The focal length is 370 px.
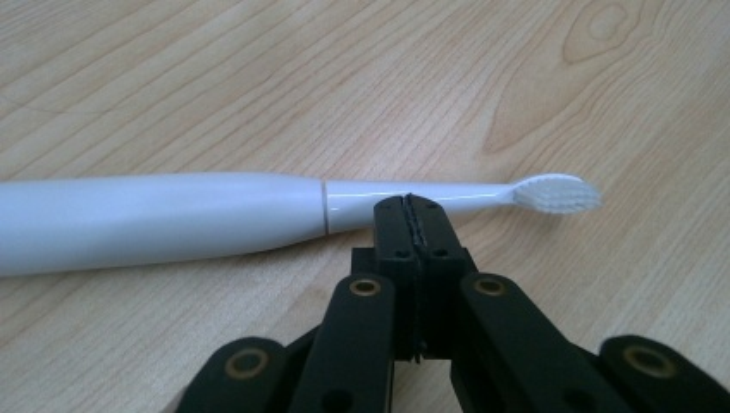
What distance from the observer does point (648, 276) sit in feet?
0.405

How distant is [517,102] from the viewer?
14.1 centimetres

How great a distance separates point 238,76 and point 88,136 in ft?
0.174

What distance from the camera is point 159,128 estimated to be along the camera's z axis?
12.5 cm

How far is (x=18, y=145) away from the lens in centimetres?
11.9

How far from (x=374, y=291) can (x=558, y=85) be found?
123 mm

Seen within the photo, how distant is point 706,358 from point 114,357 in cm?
17.8

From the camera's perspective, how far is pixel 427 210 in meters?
0.091

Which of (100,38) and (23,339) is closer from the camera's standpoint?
(23,339)

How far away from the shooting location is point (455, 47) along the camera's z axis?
147 mm

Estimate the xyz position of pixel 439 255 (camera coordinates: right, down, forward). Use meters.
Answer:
(0.016, 0.010, 0.078)

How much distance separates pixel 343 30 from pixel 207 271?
0.102 m

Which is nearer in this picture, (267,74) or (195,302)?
(195,302)

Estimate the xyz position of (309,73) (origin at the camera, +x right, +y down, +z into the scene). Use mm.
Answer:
(-20, -49, 137)

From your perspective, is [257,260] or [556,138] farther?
[556,138]

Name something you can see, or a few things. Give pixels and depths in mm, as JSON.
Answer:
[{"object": "tabletop", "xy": [517, 78], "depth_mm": 144}, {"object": "electric toothbrush", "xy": [259, 210], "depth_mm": 105}]

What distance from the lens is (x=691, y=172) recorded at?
138 millimetres

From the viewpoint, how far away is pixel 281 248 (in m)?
0.116
